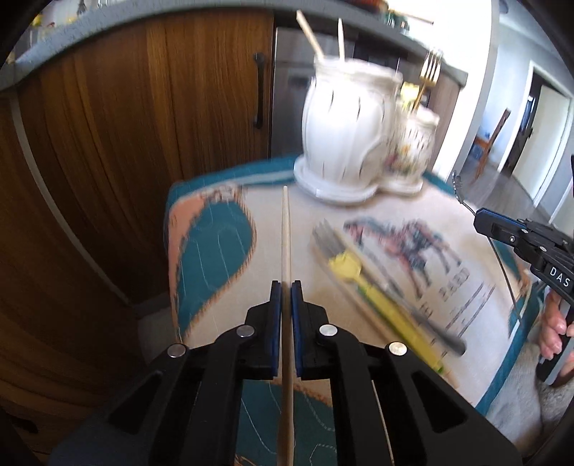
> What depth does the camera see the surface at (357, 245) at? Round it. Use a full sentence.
The z-distance from the camera to the surface at (357, 245) is 21 centimetres.
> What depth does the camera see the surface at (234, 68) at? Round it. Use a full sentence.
The z-distance from the camera to the surface at (234, 68) is 29 centimetres.
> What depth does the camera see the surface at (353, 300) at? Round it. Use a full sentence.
The z-distance from the camera to the surface at (353, 300) is 17 centimetres.
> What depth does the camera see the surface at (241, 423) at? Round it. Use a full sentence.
The z-distance from the camera to the surface at (241, 423) is 10 centimetres.
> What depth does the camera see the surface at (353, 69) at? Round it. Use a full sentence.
The z-distance from the camera to the surface at (353, 69) is 13 centimetres.
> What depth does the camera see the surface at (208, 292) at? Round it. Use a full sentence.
The z-distance from the camera to the surface at (208, 292) is 16 centimetres.
